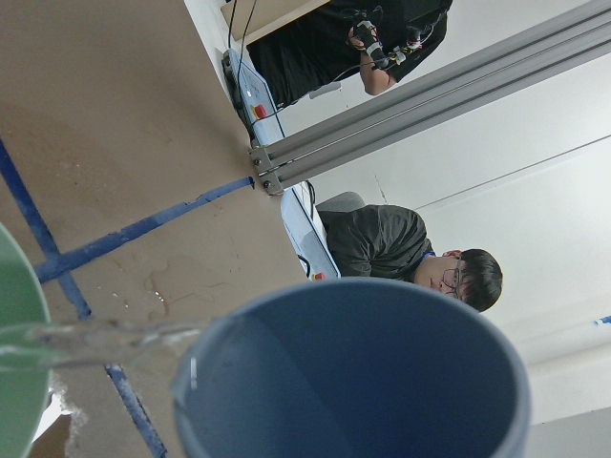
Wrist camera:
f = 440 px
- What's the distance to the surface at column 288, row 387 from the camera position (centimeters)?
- 16.8 centimeters
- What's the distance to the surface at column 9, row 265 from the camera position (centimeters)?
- 16.8 centimeters
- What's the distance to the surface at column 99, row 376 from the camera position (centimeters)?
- 23.8 centimeters
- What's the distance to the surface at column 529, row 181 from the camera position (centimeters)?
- 234.5 centimeters
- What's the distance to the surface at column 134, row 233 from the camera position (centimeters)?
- 31.1 centimeters
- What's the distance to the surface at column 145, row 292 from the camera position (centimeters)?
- 29.9 centimeters
